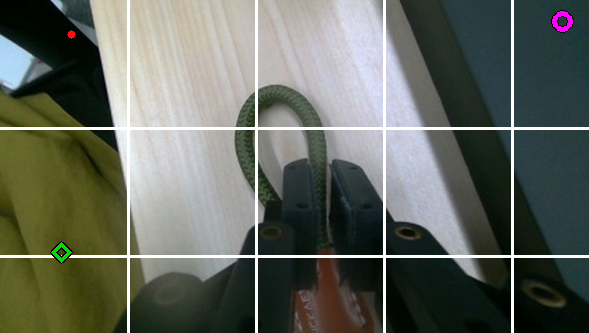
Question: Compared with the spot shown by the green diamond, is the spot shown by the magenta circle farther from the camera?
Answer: no

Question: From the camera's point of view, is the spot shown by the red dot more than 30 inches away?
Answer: no

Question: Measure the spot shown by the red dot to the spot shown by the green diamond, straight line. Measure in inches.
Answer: 11.1 inches

